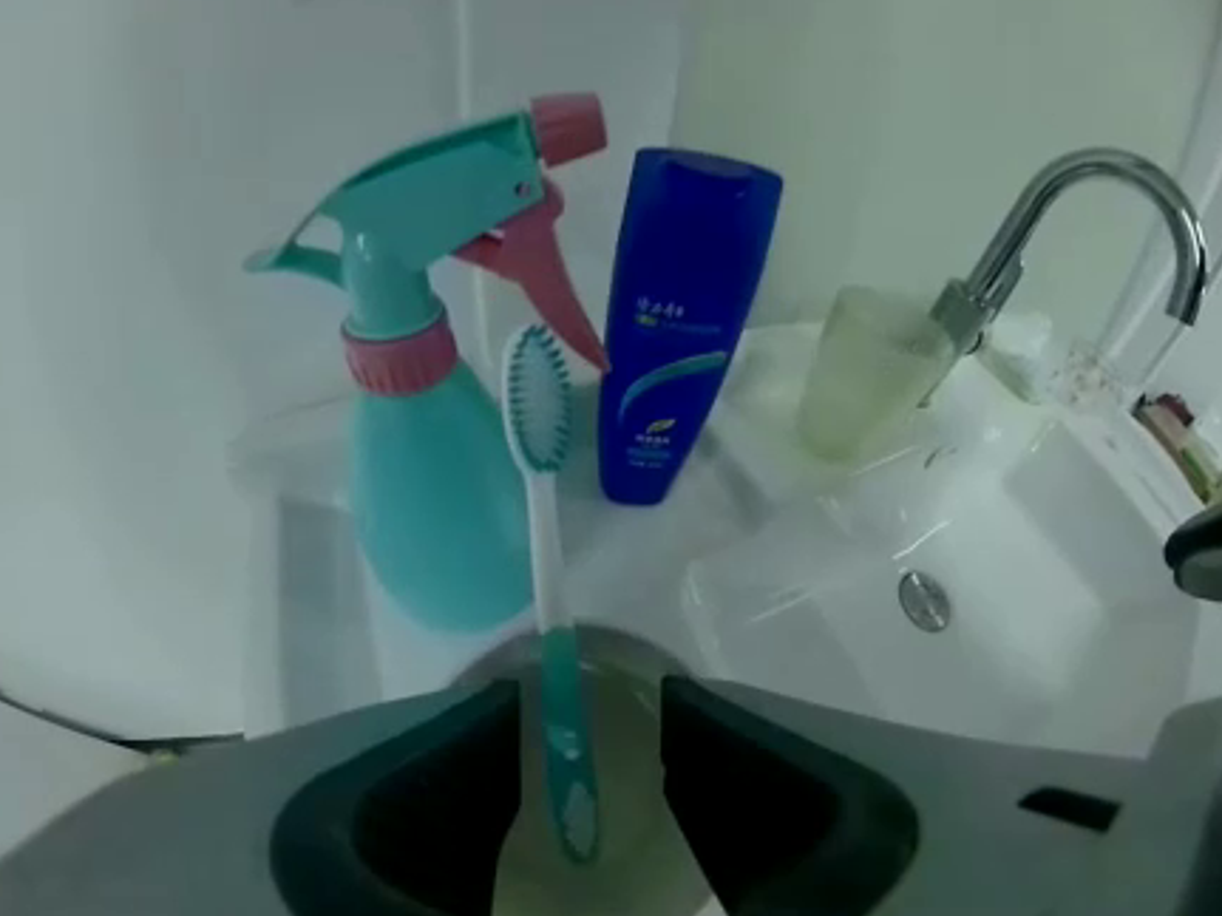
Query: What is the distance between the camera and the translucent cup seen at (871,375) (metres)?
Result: I'd say 0.210 metres.
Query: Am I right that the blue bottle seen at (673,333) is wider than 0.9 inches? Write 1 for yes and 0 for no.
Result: 1
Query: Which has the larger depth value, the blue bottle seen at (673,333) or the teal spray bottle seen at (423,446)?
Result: My answer is the blue bottle.
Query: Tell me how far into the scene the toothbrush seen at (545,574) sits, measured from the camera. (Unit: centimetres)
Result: 10.5 centimetres, roughly.
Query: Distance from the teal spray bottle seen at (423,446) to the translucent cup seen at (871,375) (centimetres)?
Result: It comes to 22.9 centimetres.
